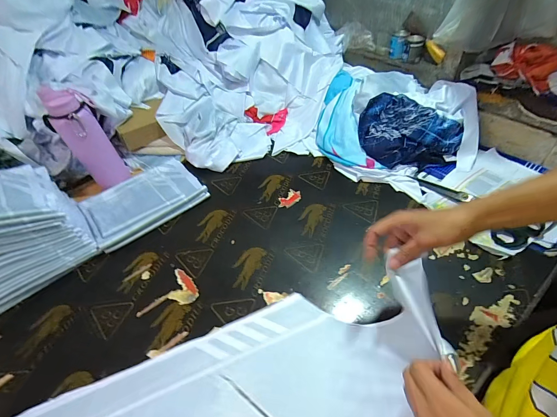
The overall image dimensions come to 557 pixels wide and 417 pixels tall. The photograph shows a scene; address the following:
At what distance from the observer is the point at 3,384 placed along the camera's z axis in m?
0.514

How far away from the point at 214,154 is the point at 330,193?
1.216ft

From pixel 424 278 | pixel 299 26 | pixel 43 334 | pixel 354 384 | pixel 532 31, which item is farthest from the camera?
pixel 299 26

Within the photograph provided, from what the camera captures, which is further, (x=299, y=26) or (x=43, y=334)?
(x=299, y=26)

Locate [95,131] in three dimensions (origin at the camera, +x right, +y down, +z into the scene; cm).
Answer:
(-47.1, -19.9, 74.1)

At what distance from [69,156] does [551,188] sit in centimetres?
104.4

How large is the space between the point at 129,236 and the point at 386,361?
0.617 metres

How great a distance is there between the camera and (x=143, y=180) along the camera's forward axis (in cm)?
82.9

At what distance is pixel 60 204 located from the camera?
684mm

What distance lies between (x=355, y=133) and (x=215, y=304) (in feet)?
1.964

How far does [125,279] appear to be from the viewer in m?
0.645

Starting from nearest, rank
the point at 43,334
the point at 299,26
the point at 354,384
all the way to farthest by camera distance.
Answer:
1. the point at 354,384
2. the point at 43,334
3. the point at 299,26

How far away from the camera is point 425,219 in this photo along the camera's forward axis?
41.3 centimetres

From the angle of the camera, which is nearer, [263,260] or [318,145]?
[263,260]

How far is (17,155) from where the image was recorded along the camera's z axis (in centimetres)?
72.0

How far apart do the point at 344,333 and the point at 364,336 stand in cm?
3.5

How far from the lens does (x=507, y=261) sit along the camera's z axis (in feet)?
1.918

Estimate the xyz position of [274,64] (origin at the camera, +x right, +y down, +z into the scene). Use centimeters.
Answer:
(-1.4, -47.1, 93.8)

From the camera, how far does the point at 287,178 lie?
825 millimetres

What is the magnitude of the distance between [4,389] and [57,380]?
0.312ft

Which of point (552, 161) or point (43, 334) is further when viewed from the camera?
point (552, 161)

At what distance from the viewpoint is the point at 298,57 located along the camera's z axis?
95.2 cm

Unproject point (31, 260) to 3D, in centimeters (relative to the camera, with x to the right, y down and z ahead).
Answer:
(-52.8, 11.1, 61.5)
